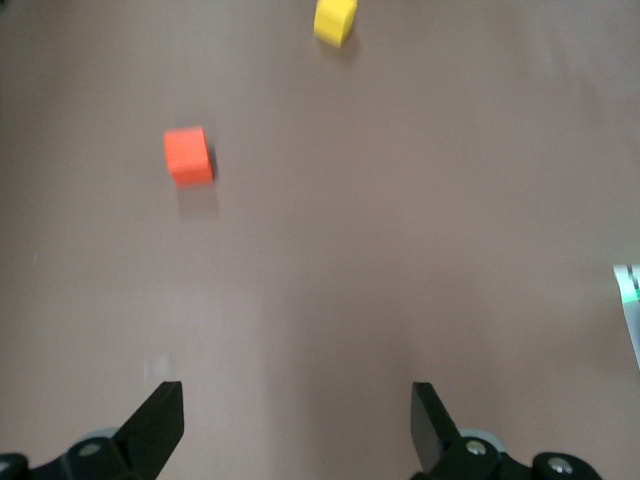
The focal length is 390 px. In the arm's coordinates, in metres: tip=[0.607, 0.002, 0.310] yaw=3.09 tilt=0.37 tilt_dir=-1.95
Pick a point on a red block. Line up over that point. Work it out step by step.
Red block: pixel (190, 167)
Going straight down, the gripper lands at: (284, 363)
Gap right in the image ~ -0.119 m
Gap up in the image ~ 0.238 m
Image right, in the arm's axes = (cos(yaw), sin(yaw)) = (cos(3.09), sin(3.09)) = (-0.999, 0.052)
Image up, in the arm's axes = (-sin(yaw), cos(yaw)) = (-0.052, -0.999)
Move = gap right * image right + gap up * image up = -0.119 * (-0.999, 0.052) + 0.238 * (-0.052, -0.999) = (0.107, -0.244) m
Target = tip + move = (0.607, 0.002) + (0.107, -0.244) = (0.714, -0.242) m
Length of the move = sqrt(0.107**2 + (-0.244)**2) = 0.266 m
Lined up already (within 0.02 m)? 0.266 >= 0.02, so no
